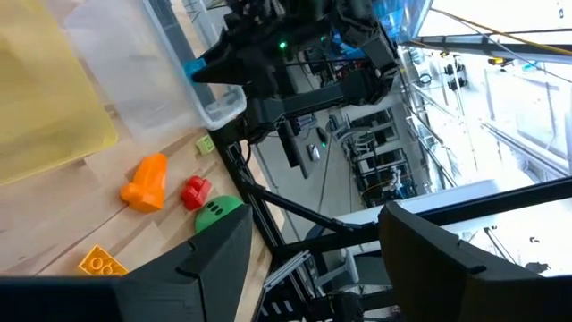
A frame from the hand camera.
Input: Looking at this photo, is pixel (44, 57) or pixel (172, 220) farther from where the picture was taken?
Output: I'd go with pixel (172, 220).
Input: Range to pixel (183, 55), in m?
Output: Approximately 0.67 m.
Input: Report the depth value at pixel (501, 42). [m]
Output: Approximately 3.29 m.
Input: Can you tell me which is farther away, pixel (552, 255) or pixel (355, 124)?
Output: It would be pixel (355, 124).
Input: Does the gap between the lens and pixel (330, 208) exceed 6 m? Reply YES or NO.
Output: NO
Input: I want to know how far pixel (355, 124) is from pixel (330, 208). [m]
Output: Estimated: 1.73 m.
